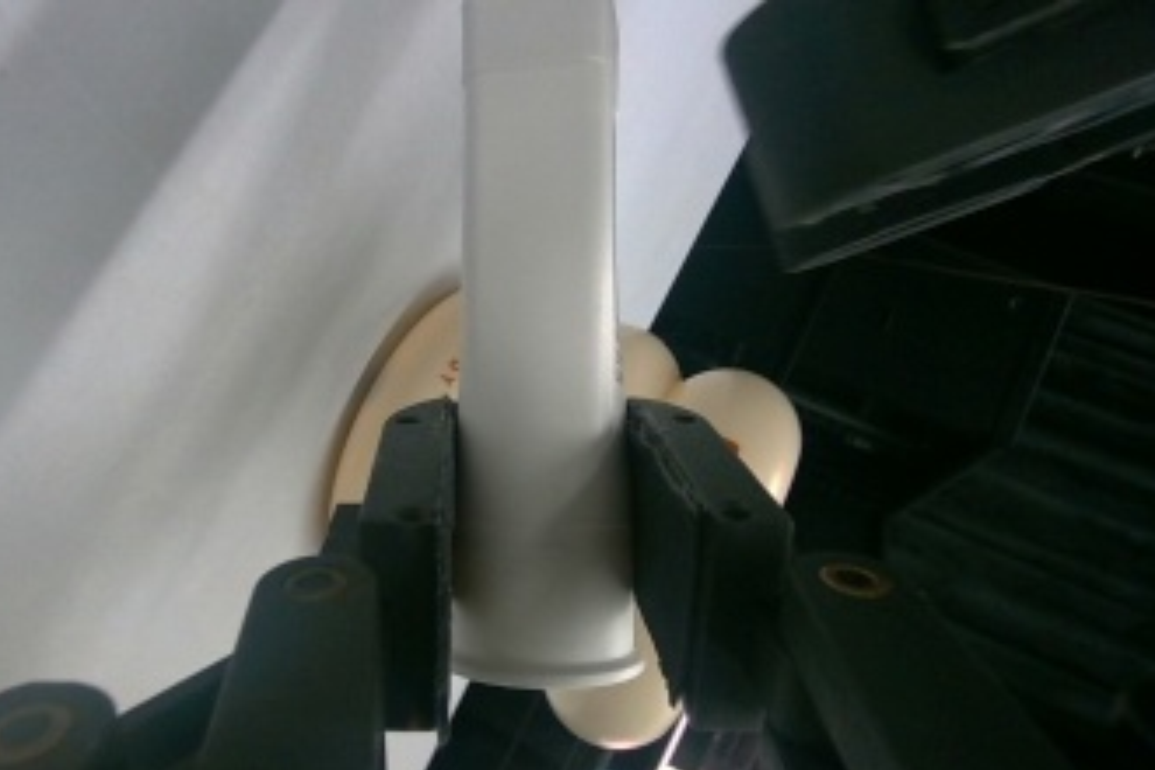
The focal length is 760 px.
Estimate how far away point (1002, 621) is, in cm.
189.0
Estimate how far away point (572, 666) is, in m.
0.090
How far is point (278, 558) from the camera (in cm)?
18.6
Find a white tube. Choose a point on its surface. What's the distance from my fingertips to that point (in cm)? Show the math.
Where the fingertips would meet: pixel (530, 477), depth: about 11.2 cm
White tube: pixel (540, 572), depth: about 9.1 cm
Ahead = object depth - fingertip depth = 9.1 - 11.2 = -2.1 cm
Right of the fingertips: about 0.0 cm
Down from the fingertips: about 1.0 cm
Distance = sqrt(ahead^2 + right^2 + down^2) = sqrt((-2.1)^2 + 0.0^2 + 1.0^2) = 2.3 cm
